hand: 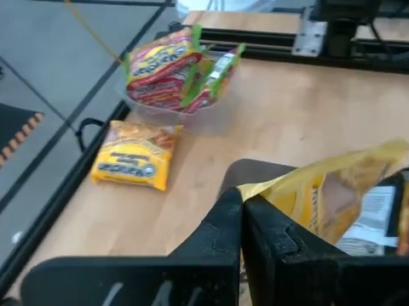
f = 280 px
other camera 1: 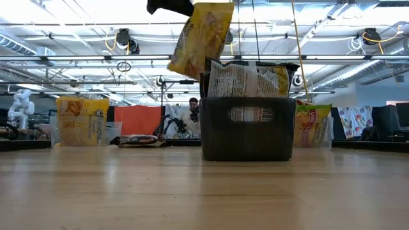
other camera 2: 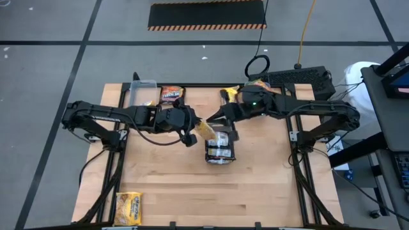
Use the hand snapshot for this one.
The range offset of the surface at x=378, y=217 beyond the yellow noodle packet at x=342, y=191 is 12.1 centimeters.
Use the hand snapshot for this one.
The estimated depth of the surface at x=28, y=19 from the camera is 293.7 centimeters.
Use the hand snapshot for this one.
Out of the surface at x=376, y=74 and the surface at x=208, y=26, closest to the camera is the surface at x=376, y=74.
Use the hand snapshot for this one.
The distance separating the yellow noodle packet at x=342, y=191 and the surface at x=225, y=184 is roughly 22.3 centimeters.
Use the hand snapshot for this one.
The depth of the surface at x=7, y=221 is 149.1 centimeters.
